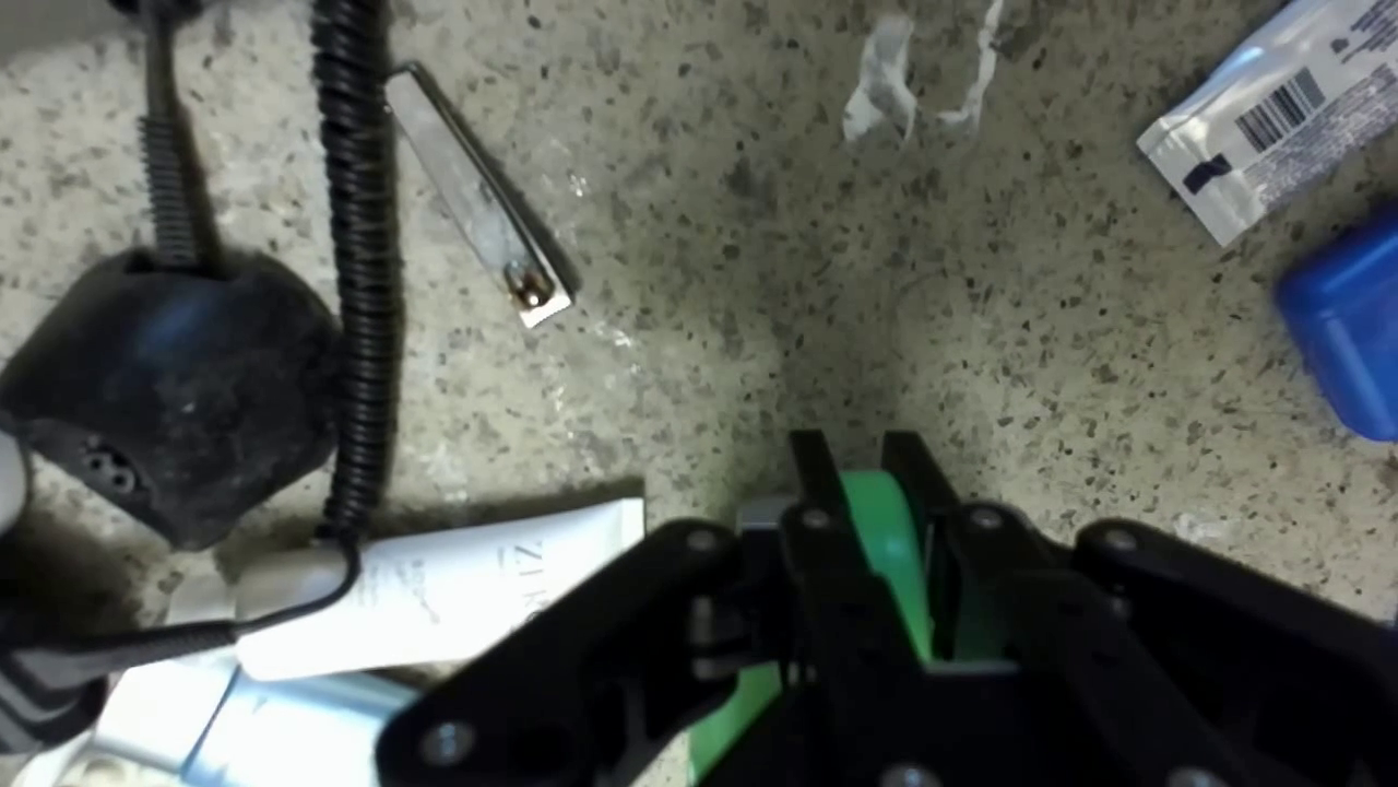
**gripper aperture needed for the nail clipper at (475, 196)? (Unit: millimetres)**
Close to 12 mm.

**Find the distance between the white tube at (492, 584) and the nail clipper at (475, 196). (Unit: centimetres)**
Close to 9.1 cm.

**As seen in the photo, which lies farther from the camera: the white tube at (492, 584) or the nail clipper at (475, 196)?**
The white tube.

